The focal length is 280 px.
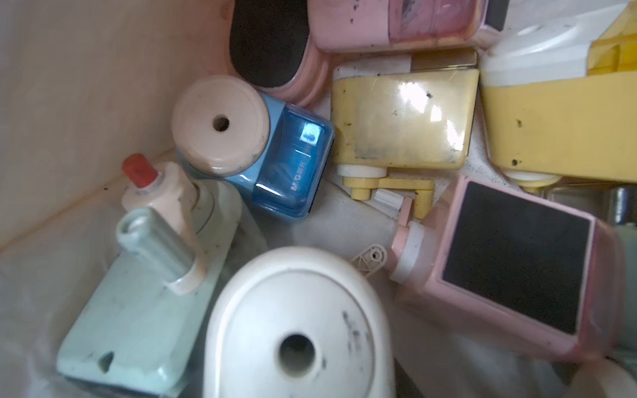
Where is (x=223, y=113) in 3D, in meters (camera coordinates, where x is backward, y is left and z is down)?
(-0.136, 0.047, -0.039)

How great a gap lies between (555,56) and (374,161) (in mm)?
84

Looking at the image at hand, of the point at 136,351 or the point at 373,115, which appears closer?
the point at 136,351

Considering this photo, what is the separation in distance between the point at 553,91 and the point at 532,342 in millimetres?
99

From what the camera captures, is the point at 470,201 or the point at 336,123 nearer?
the point at 470,201

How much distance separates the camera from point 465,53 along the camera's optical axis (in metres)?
0.15

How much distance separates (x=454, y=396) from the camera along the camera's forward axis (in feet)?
0.51

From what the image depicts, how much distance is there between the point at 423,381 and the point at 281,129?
0.15 m

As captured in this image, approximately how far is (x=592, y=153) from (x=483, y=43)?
6.6cm

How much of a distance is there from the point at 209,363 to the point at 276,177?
8.9 cm

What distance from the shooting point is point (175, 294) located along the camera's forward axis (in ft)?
0.30

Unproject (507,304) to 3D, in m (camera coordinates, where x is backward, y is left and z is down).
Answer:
(-0.108, -0.069, 0.036)

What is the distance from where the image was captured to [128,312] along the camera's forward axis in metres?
0.09

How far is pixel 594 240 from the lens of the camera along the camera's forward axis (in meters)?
0.11

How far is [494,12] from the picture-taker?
0.361 feet

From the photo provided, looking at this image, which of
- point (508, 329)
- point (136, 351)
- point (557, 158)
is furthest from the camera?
point (557, 158)

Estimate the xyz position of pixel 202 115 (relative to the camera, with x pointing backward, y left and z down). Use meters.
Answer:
(-0.134, 0.058, -0.038)

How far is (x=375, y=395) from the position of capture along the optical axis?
0.06m

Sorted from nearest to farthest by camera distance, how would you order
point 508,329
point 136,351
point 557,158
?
point 136,351 → point 508,329 → point 557,158

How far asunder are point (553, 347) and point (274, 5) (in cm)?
18.2

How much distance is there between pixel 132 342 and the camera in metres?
0.09

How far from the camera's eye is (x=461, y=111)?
0.15m

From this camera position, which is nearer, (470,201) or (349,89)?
(470,201)
